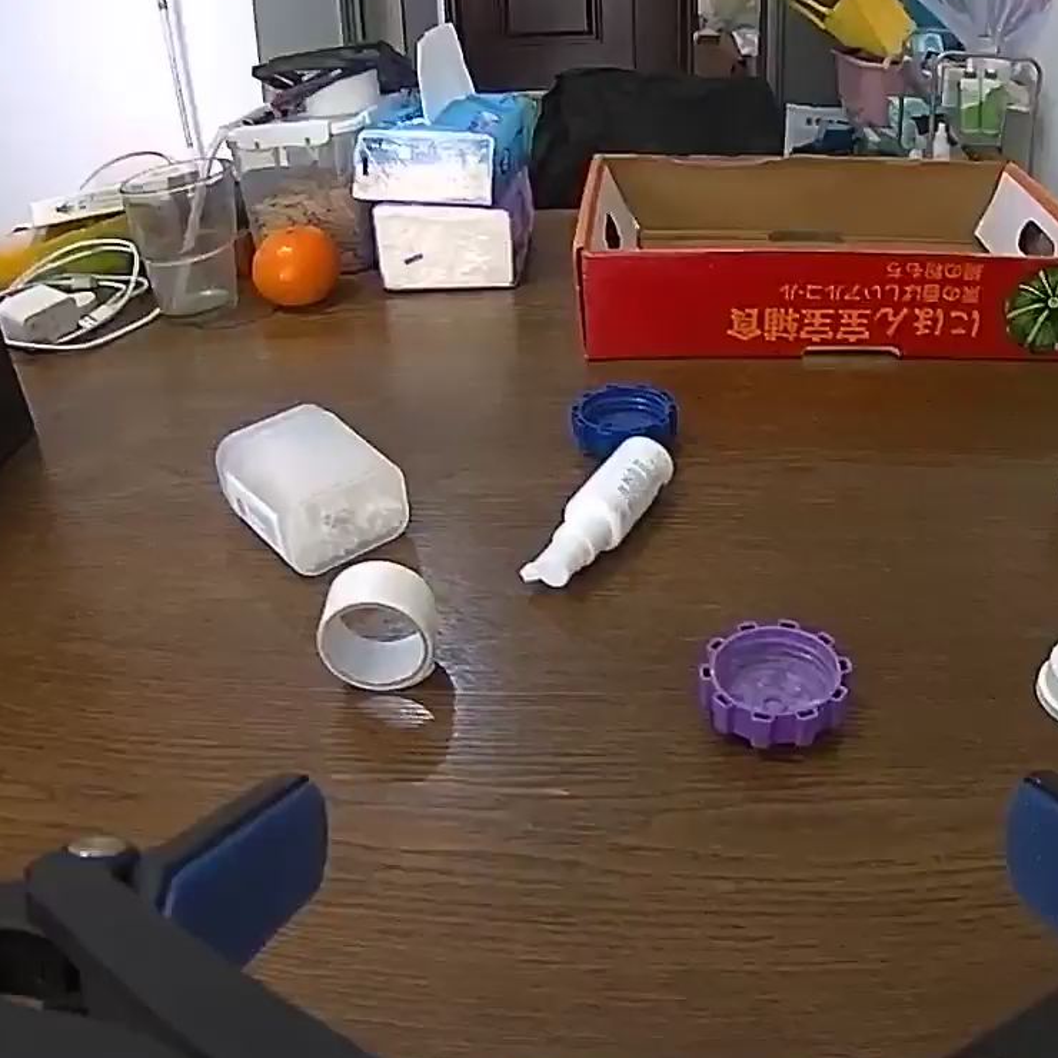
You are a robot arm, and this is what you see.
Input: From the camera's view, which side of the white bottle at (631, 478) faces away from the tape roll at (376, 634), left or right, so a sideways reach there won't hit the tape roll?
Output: right
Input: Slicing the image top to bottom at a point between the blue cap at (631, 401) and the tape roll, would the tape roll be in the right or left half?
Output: left
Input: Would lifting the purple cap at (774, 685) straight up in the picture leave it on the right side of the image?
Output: yes
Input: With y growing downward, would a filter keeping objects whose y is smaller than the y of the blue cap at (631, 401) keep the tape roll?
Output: no
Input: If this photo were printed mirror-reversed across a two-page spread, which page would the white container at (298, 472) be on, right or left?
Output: right
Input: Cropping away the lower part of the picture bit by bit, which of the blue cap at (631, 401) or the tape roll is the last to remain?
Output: the blue cap
